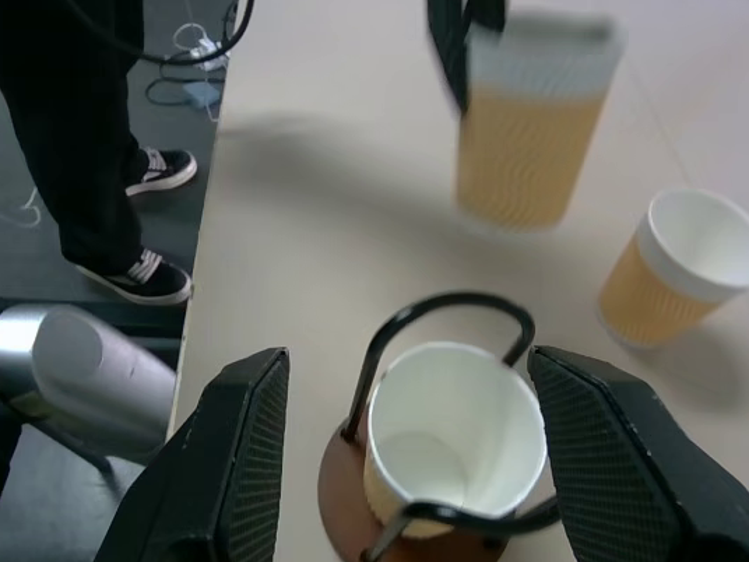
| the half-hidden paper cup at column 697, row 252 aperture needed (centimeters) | 6.7 |
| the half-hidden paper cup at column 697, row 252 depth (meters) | 0.339 |
